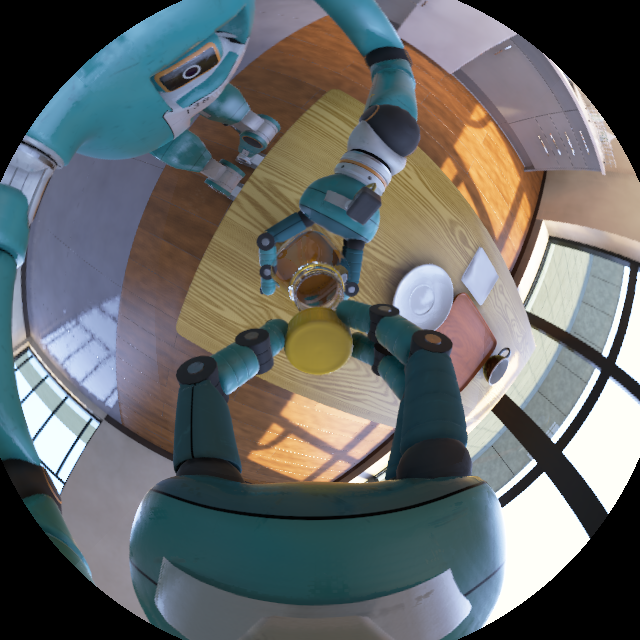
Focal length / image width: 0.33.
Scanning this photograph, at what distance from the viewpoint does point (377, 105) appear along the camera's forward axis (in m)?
0.134

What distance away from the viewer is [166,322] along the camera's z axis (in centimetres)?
108.2

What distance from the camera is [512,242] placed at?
1190 mm

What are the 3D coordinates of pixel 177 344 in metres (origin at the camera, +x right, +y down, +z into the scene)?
(-0.931, 0.160, 1.147)

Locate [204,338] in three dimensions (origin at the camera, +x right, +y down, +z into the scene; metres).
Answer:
(-0.236, 0.038, 0.383)

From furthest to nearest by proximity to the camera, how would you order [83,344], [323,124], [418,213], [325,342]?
1. [83,344]
2. [418,213]
3. [323,124]
4. [325,342]

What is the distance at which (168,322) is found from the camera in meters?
1.084

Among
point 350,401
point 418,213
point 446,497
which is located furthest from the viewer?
point 350,401

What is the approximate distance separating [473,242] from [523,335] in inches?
20.54

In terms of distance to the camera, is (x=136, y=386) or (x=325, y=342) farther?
(x=136, y=386)

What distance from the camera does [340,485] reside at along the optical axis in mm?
31

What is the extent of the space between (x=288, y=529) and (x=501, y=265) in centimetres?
66.9

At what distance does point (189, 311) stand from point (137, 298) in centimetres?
112.4

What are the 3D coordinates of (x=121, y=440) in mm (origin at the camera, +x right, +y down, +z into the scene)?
(-2100, 1275, 1229)

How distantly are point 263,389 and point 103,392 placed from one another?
1.799 metres

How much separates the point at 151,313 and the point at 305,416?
133.2 centimetres

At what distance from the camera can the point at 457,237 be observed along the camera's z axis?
372mm

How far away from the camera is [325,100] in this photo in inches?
9.33

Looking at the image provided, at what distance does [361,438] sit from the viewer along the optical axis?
1728 mm

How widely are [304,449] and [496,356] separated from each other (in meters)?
1.755

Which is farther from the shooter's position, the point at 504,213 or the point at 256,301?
the point at 504,213

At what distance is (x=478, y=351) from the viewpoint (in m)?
0.507

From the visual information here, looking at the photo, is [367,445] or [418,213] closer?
[418,213]
